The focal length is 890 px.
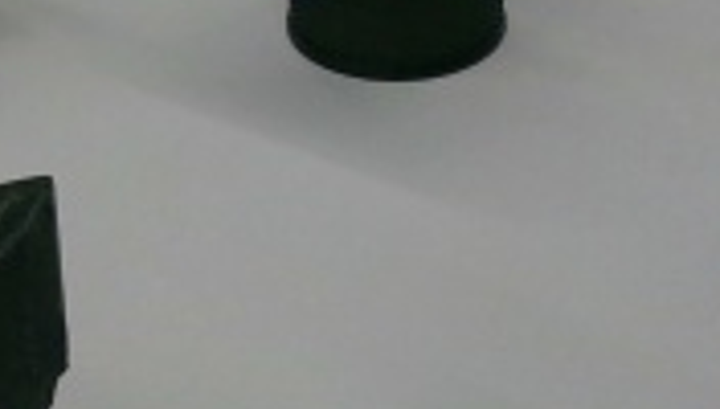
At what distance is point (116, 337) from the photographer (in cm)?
22.4

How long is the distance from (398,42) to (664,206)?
10.2cm

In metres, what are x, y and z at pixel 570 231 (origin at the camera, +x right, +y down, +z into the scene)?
(0.059, 0.007, 0.252)

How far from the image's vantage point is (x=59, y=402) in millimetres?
209

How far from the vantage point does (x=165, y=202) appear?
0.263 m

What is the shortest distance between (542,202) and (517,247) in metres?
0.021

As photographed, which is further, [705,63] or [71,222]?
[705,63]

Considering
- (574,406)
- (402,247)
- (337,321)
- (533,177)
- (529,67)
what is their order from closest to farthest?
1. (574,406)
2. (337,321)
3. (402,247)
4. (533,177)
5. (529,67)

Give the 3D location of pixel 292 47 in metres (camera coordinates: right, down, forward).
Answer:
(-0.025, -0.059, 0.329)

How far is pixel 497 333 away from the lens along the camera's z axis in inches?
8.82

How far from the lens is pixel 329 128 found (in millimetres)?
290

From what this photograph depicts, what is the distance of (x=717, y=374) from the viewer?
0.214m

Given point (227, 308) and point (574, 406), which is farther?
point (227, 308)

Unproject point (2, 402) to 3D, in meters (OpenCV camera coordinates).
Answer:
(-0.033, 0.018, 0.081)

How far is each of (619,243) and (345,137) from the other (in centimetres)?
9.1

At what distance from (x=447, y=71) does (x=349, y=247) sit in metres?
0.093

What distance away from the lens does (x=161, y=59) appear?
324 millimetres

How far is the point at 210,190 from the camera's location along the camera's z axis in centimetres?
26.7

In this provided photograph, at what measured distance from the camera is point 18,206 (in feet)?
0.287

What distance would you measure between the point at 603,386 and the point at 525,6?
0.183 meters

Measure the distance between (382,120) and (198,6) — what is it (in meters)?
0.109

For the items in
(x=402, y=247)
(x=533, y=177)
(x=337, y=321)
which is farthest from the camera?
(x=533, y=177)
